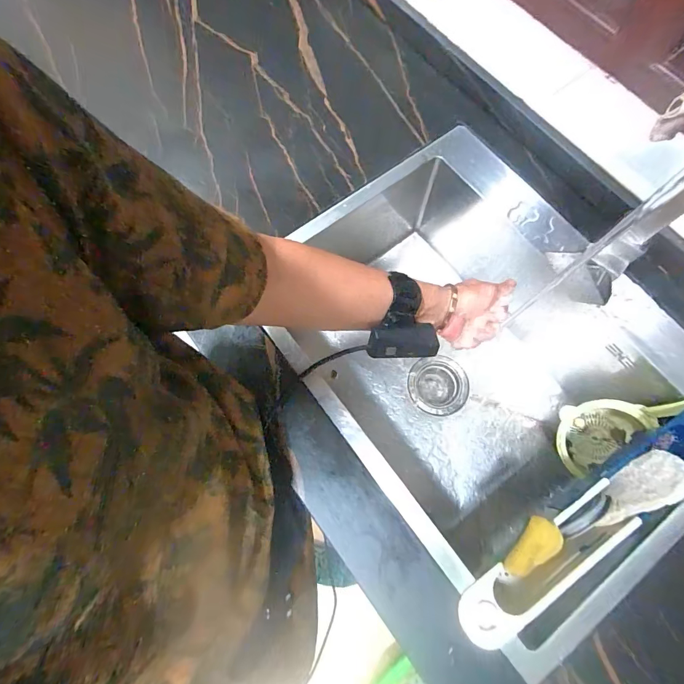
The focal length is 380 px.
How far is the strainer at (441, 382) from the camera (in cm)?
72.1
